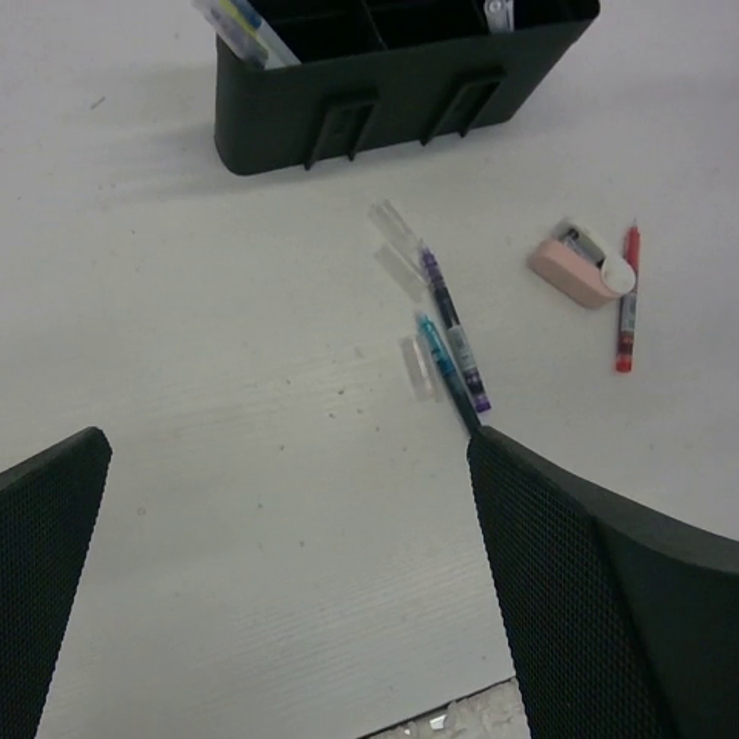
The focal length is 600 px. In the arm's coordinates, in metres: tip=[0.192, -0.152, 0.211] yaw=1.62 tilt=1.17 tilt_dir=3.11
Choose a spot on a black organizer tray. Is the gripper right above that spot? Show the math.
Black organizer tray: at (391, 70)
Going straight down, the gripper lands at: (226, 529)
Offset right in the image ≈ 0.074 m
Offset up in the image ≈ 0.248 m
Image right, in the arm's axes = (cos(yaw), sin(yaw)) = (cos(1.62), sin(1.62)) = (-0.049, 0.999)
Image up, in the arm's axes = (-sin(yaw), cos(yaw)) = (-0.999, -0.049)
Move = offset right × image right + offset up × image up = 0.074 × (-0.049, 0.999) + 0.248 × (-0.999, -0.049) = (-0.251, 0.062) m
Goal = tip + move = (0.192, -0.152) + (-0.251, 0.062) = (-0.059, -0.090) m
Length of the move = √((-0.251)² + 0.062²) = 0.259 m
Lined up (within 0.02 m)? 0.259 ≥ 0.02, so no
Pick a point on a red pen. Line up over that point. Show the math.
Red pen: at (628, 304)
Going straight down, the gripper lands at: (226, 529)
Offset right in the image ≈ 0.276 m
Offset up in the image ≈ 0.160 m
Image right, in the arm's axes = (cos(yaw), sin(yaw)) = (cos(1.62), sin(1.62)) = (-0.049, 0.999)
Image up, in the arm's axes = (-sin(yaw), cos(yaw)) = (-0.999, -0.049)
Move = offset right × image right + offset up × image up = 0.276 × (-0.049, 0.999) + 0.160 × (-0.999, -0.049) = (-0.173, 0.268) m
Goal = tip + move = (0.192, -0.152) + (-0.173, 0.268) = (0.019, 0.116) m
Length of the move = √((-0.173)² + 0.268²) = 0.319 m
Already lined up (within 0.02 m)? 0.319 ≥ 0.02, so no
